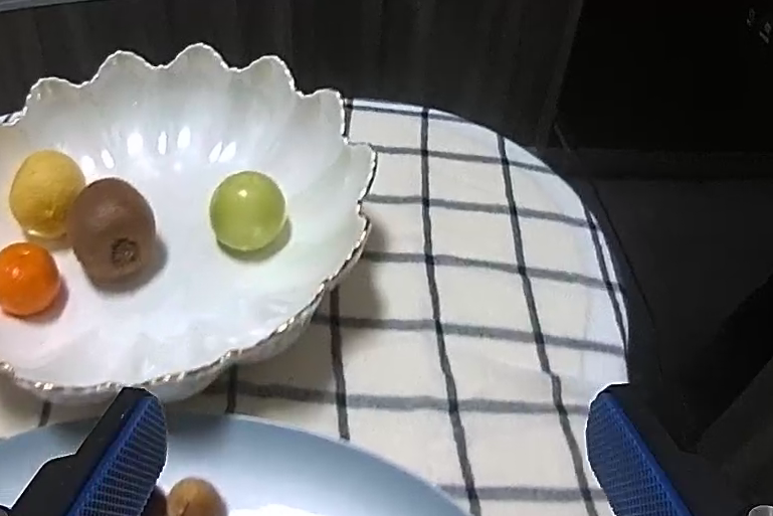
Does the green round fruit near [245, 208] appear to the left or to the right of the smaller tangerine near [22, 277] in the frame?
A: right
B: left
A

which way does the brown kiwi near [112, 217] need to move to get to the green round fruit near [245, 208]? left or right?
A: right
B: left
A

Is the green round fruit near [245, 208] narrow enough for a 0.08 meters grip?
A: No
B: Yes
B

